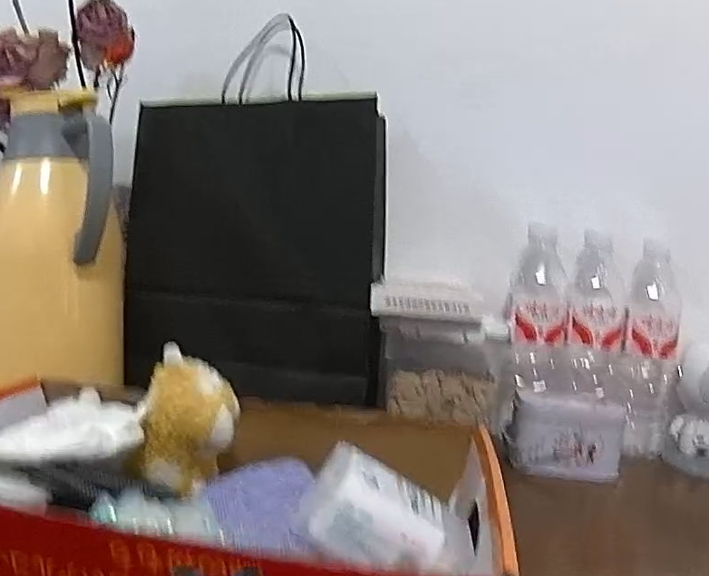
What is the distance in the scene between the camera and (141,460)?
1.238ft

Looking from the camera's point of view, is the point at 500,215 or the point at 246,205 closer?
the point at 246,205

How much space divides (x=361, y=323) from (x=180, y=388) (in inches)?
10.43

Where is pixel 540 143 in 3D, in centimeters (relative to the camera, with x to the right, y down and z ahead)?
(20.5, -16.1, 70.6)

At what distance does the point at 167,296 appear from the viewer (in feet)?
2.137

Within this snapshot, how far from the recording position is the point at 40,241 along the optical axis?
1.685 feet

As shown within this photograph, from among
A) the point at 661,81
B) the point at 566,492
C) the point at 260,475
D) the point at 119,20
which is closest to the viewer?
the point at 260,475

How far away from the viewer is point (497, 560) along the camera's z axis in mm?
232

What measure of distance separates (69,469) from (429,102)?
22.05 inches

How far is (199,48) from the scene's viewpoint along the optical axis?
29.57 inches

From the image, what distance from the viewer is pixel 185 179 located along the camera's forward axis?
0.654 m

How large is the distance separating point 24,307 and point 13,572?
0.330m

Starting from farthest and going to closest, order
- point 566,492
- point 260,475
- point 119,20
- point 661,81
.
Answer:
point 661,81 → point 119,20 → point 566,492 → point 260,475

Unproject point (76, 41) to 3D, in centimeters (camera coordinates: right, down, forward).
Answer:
(-24.9, -24.8, 58.0)

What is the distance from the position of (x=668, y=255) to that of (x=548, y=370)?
0.595 feet

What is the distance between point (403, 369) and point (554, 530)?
216 millimetres

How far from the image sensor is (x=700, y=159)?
2.235ft

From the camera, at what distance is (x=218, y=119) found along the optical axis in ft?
2.133

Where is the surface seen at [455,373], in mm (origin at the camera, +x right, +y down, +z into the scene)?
(91, 74, 599)

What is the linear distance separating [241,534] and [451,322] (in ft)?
1.044

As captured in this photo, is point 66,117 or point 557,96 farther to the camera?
point 557,96

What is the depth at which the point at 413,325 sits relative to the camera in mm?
588

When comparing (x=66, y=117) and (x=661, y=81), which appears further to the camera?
(x=661, y=81)
